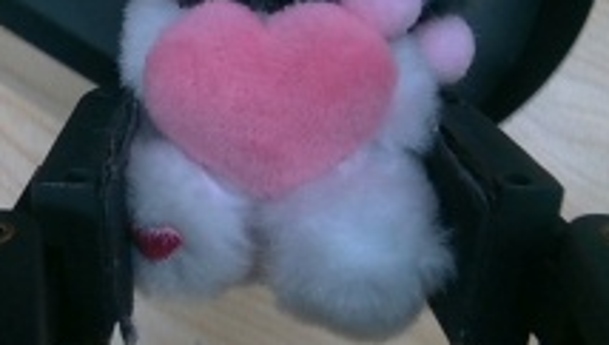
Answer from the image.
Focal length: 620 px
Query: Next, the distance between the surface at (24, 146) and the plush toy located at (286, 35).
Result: ~138 millimeters
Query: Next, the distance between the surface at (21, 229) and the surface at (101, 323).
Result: ~16 millimeters
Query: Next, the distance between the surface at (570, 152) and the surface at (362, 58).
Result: ~159 millimeters
